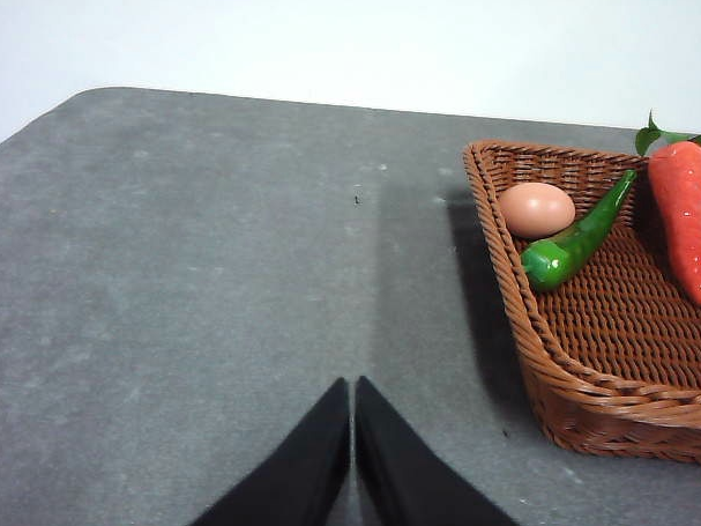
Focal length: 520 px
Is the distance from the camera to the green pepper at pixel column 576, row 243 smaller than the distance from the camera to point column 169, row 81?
yes
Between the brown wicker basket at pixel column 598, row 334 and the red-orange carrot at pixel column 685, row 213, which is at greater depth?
red-orange carrot
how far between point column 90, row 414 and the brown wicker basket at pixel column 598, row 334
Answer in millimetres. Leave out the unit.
287
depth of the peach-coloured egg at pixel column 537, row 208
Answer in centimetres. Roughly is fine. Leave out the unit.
39
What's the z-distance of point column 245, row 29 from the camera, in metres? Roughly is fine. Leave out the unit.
0.65
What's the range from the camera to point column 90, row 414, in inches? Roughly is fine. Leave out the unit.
10
